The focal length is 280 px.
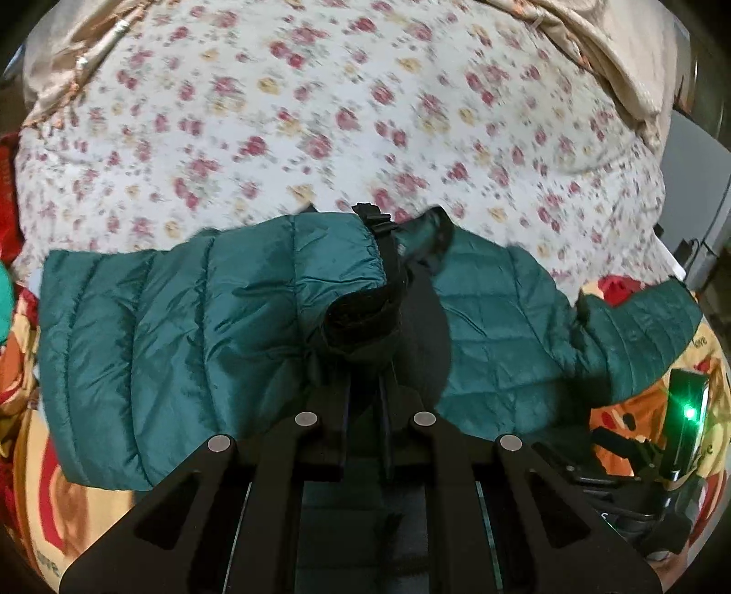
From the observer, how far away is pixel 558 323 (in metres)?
0.27

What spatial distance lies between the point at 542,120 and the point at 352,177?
0.32 meters

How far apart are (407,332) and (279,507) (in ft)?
0.67

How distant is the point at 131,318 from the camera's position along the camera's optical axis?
19.8cm

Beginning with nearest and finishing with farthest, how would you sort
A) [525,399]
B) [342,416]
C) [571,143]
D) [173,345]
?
1. [342,416]
2. [173,345]
3. [525,399]
4. [571,143]

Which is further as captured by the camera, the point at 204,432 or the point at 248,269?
the point at 248,269

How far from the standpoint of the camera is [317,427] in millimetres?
74

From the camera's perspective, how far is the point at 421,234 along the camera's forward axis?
302 millimetres

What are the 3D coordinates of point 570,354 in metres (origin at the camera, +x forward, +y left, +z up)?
(0.240, -0.226, -0.060)

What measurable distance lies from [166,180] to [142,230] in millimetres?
74

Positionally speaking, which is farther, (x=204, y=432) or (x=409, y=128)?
(x=409, y=128)

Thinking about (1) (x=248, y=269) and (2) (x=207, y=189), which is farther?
(2) (x=207, y=189)

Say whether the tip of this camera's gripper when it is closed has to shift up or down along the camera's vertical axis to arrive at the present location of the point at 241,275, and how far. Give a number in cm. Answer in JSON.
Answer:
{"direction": "up", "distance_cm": 5.5}

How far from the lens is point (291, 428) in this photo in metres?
0.07

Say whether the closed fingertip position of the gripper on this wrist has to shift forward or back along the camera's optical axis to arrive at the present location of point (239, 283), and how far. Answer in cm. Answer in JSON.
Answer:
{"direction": "forward", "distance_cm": 9.5}

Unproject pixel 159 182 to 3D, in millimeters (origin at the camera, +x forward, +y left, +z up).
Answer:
(278, 268, 154)

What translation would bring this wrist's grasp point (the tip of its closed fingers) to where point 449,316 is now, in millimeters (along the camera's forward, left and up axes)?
(143, -88, 17)

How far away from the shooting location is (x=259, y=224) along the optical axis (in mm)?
276

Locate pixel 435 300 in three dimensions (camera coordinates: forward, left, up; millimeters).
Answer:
(278, -74, -2)

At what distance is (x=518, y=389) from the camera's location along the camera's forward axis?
0.24m

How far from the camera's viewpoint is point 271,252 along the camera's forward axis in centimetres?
25.0

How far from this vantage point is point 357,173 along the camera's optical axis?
1.001 ft

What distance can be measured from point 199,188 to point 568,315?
1.604 ft

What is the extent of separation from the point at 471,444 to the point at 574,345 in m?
0.28

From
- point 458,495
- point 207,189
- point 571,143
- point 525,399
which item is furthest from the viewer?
point 571,143

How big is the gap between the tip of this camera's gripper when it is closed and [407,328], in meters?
0.12

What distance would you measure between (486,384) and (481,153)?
29.7cm
